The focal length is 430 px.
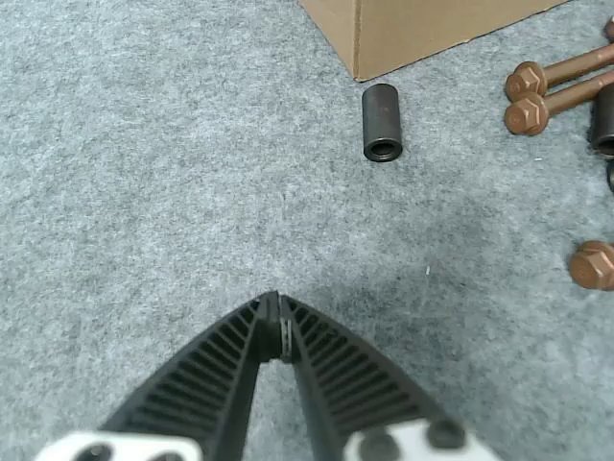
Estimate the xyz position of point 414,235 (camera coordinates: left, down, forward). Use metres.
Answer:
(-0.048, 0.002, 0.192)

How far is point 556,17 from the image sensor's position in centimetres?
24.6

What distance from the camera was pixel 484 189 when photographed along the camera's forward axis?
199mm

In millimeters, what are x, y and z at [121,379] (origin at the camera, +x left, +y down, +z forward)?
(73, 59, 173)

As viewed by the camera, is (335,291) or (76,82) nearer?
(335,291)

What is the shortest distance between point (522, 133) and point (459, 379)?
121 millimetres

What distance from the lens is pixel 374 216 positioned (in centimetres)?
19.8

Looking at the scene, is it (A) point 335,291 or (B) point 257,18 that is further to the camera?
(B) point 257,18

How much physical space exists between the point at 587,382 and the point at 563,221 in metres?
0.067

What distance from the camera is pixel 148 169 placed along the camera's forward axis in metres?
0.220

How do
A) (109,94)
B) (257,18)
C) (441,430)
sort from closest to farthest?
(441,430) < (109,94) < (257,18)

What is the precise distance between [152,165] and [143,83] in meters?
0.060

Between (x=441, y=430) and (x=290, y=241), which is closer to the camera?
(x=441, y=430)

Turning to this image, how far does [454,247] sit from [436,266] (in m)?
0.012

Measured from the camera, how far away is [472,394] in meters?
0.161

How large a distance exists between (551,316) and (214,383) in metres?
0.141

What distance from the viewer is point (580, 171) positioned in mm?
199

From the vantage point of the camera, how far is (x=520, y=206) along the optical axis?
7.63 inches

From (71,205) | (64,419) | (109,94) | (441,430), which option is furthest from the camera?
(109,94)

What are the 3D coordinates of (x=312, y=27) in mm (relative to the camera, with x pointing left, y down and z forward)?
(-4, -122, 260)

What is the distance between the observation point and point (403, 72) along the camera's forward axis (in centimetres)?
23.5

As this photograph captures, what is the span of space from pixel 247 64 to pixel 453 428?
22.5 cm

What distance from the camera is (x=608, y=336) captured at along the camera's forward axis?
166 millimetres
